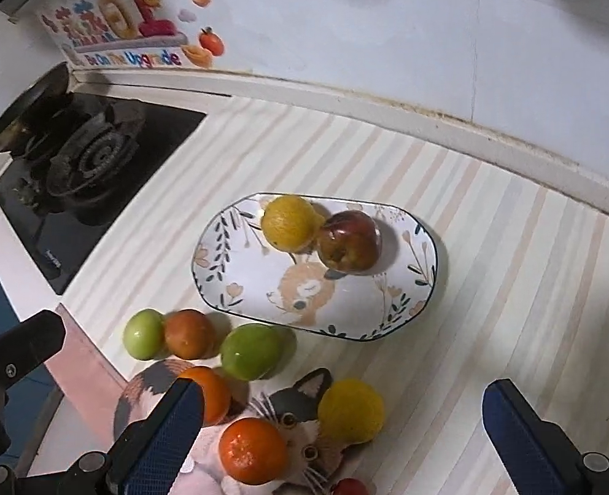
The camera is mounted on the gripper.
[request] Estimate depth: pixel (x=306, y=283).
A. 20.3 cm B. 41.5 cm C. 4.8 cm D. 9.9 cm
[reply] B
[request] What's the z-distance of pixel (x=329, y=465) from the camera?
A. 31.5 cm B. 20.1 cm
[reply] A
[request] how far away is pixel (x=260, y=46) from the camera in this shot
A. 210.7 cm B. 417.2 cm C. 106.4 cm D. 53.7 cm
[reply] D
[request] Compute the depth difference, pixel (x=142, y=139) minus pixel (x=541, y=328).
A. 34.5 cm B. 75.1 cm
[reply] A
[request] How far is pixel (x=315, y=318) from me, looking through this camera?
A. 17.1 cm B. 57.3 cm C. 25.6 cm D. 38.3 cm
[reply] D
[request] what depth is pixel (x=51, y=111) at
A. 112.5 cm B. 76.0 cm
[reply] B
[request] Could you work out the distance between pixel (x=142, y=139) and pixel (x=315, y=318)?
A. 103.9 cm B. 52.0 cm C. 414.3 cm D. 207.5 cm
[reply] B
